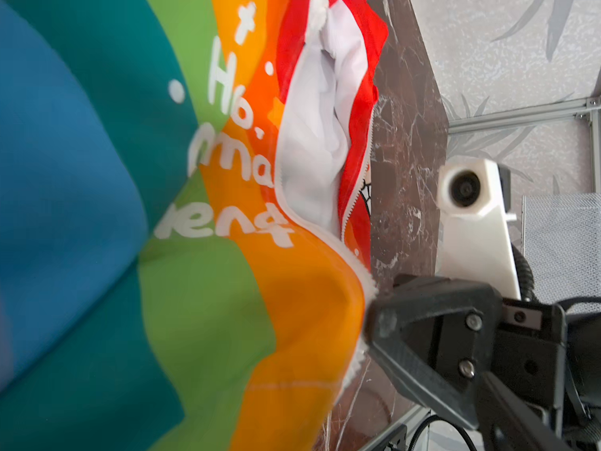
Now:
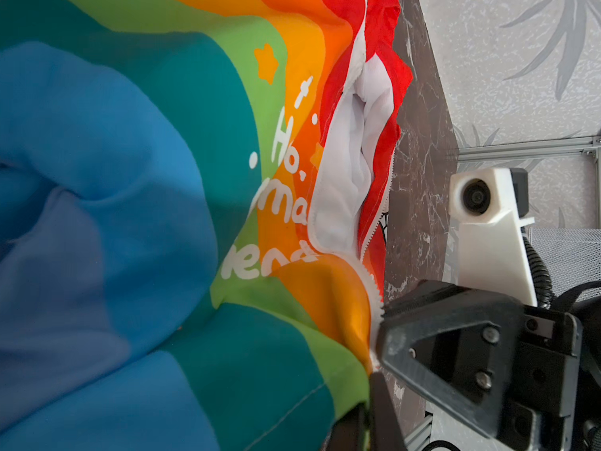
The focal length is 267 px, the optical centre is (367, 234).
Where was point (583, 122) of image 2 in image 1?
[576, 84]
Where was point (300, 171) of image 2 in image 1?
[255, 128]
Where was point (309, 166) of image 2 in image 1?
[267, 123]
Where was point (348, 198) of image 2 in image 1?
[321, 166]
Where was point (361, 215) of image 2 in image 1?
[339, 184]
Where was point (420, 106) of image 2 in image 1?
[403, 72]
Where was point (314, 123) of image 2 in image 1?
[269, 73]
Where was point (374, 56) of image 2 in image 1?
[339, 1]
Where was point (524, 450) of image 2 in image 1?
moved
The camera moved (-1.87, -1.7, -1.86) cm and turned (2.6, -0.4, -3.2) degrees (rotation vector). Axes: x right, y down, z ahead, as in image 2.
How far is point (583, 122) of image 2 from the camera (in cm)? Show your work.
In image 1: (576, 84)
Lens distortion: small, but non-square pixels can throw off triangulation
Estimated depth ≈ 68.3 cm
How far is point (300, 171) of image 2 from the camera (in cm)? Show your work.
In image 1: (255, 128)
Lens distortion: small, but non-square pixels can throw off triangulation
Estimated depth ≈ 19.3 cm
